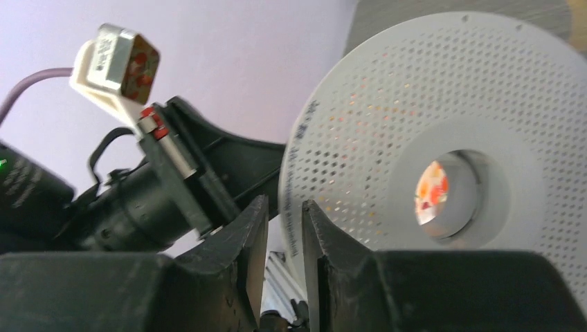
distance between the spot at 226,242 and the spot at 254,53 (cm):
68
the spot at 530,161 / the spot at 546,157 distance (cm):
1
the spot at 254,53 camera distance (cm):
70
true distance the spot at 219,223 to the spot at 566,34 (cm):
39
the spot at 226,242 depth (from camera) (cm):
9
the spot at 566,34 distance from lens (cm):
30
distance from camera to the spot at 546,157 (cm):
16
